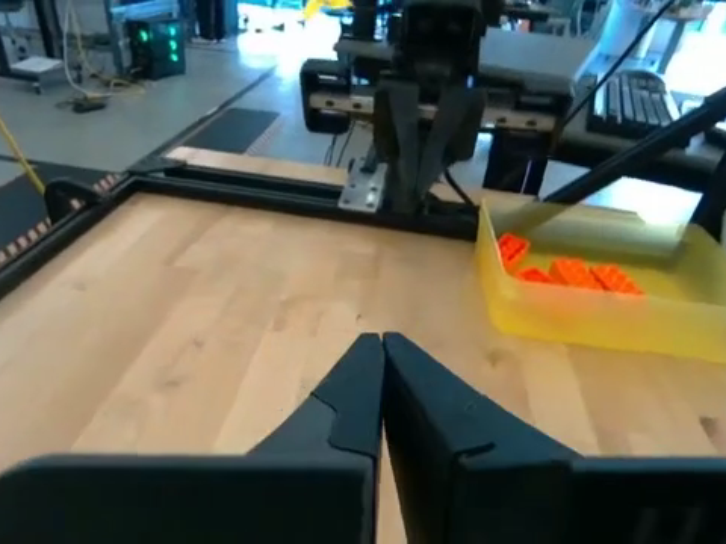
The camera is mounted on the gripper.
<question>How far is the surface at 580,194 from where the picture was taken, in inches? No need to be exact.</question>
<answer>23in</answer>
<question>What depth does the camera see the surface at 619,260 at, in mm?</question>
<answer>606mm</answer>
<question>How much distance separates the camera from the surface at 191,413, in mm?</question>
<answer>358mm</answer>
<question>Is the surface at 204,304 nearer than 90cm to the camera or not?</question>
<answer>Yes</answer>
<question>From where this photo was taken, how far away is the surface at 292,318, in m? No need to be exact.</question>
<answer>0.47m</answer>
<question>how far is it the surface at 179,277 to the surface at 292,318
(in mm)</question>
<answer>134mm</answer>
